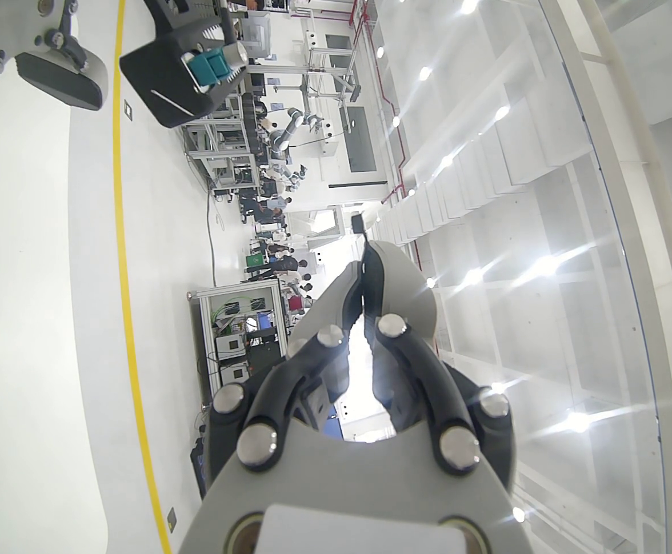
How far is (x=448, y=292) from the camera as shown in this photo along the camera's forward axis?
5.131 meters

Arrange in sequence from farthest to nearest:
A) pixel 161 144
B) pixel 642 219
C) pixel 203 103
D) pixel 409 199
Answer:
1. pixel 409 199
2. pixel 161 144
3. pixel 642 219
4. pixel 203 103

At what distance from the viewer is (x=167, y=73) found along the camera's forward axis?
116 millimetres

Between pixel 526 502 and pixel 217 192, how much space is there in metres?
6.928

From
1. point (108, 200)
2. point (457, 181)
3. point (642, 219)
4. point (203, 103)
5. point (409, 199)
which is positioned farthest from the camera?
point (409, 199)

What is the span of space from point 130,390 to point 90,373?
387 mm

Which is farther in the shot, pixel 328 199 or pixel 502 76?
pixel 328 199

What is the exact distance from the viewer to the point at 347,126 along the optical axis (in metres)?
5.576

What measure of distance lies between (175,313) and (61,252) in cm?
237.1

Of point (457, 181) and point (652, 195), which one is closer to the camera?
point (652, 195)

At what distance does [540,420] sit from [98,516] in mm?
4884

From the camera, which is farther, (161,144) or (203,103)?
(161,144)

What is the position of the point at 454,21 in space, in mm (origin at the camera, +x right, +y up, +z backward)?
(1833, 3954, -3729)

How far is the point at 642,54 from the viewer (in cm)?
196.9

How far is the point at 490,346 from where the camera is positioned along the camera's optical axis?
4375 millimetres

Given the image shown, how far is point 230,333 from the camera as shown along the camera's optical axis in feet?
10.213

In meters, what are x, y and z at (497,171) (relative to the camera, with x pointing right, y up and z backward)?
(2.134, 1.373, -3.326)

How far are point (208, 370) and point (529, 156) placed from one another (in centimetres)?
423.0

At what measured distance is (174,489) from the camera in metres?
1.984

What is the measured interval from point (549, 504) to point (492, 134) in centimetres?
520.5

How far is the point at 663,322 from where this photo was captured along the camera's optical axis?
1.887m

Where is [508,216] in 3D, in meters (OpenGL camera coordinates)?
(2.469, 0.857, -3.627)

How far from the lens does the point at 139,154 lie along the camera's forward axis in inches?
86.85
